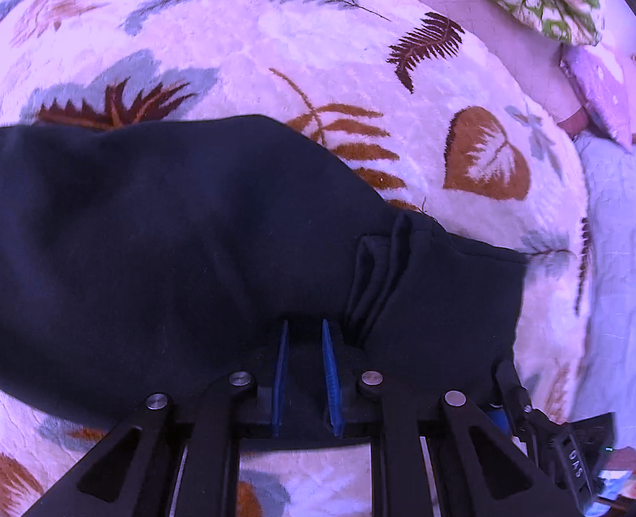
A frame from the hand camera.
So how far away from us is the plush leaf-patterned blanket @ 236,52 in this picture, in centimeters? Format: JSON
{"result_cm": 13.9}

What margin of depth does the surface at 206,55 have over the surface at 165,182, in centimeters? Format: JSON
{"result_cm": 2.8}

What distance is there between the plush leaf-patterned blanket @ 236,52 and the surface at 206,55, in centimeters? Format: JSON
{"result_cm": 2.1}

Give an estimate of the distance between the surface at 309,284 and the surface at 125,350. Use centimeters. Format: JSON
{"result_cm": 9.1}

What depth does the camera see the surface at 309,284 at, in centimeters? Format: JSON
{"result_cm": 12.4}

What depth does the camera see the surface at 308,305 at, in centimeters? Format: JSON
{"result_cm": 12.4}

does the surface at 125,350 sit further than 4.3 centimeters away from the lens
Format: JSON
{"result": true}

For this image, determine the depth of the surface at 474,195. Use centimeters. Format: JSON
{"result_cm": 19.1}

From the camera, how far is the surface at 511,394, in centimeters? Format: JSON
{"result_cm": 13.5}

